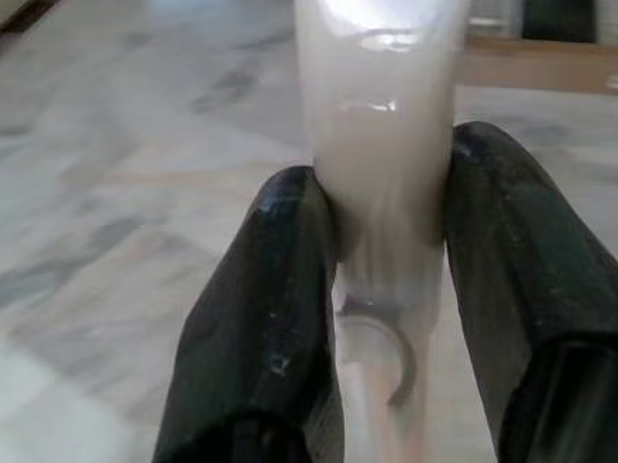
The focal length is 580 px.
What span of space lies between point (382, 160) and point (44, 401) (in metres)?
0.905

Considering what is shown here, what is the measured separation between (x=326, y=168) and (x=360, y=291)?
0.025 meters

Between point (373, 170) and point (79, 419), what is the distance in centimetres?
86.9

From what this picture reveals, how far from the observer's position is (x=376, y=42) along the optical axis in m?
0.071

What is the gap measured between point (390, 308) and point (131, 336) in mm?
858

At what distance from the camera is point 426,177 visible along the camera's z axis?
8.3cm

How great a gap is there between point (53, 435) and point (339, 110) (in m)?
0.887

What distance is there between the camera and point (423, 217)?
0.088m

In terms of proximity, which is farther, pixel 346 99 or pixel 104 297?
pixel 104 297

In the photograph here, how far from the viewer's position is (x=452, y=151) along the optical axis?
8.7 centimetres

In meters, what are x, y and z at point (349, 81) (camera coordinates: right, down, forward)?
(0.005, -0.019, 0.074)

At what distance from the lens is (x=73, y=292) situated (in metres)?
0.961

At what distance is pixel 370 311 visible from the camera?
102mm

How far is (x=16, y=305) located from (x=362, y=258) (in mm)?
992

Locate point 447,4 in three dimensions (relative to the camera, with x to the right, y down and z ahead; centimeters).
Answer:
(1.7, -2.8, 7.0)

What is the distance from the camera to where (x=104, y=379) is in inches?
34.06

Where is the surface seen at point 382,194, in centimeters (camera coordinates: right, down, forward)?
(1.1, -0.5, 8.4)

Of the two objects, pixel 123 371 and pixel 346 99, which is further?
pixel 123 371

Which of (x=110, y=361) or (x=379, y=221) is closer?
(x=379, y=221)

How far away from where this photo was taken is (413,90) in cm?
7.3

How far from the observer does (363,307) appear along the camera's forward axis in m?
0.101
